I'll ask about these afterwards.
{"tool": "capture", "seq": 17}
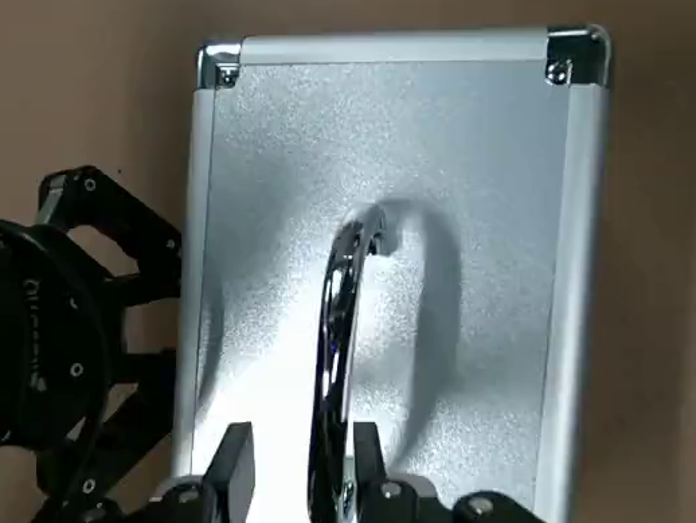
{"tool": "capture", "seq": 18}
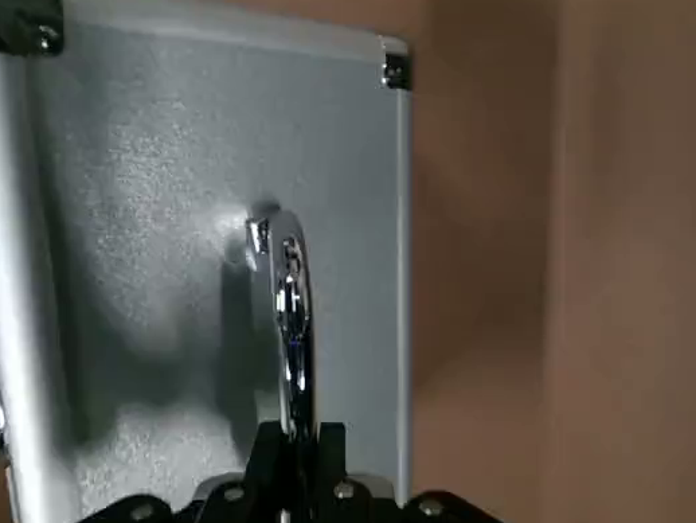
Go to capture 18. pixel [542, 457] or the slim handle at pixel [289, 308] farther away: Pixel [542, 457].
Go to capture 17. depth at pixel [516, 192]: 178 millimeters.
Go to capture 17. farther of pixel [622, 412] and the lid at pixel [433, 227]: Pixel [622, 412].
